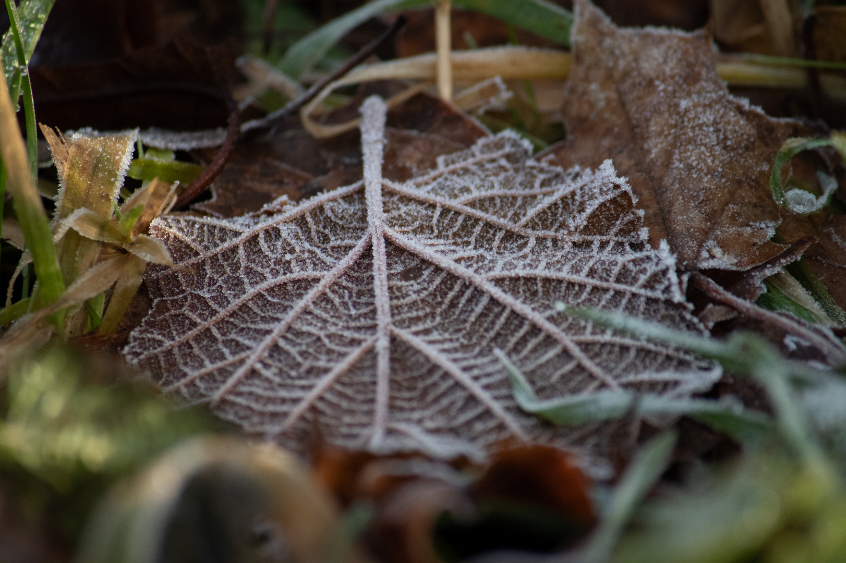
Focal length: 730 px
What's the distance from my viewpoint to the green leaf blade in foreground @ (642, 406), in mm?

80 millimeters.

